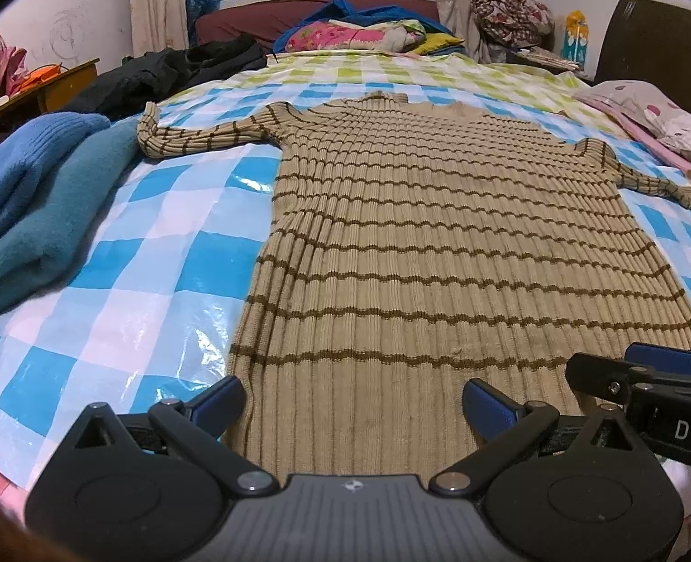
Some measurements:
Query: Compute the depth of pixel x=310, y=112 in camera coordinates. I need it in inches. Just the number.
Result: 16.0
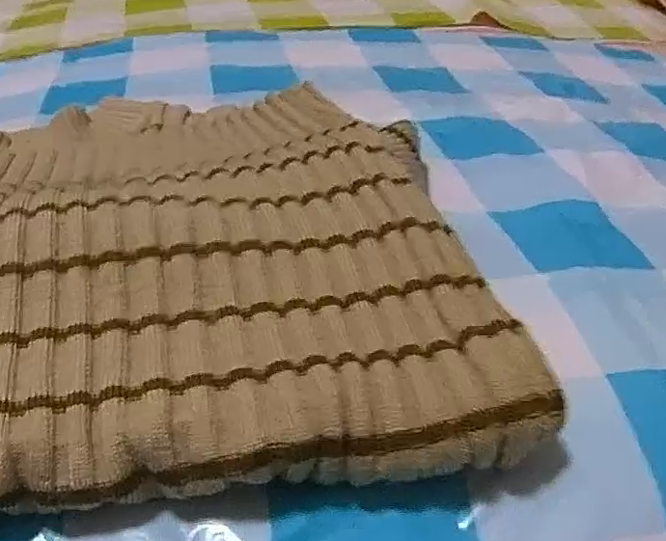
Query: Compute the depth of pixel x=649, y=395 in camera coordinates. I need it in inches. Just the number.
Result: 8.4
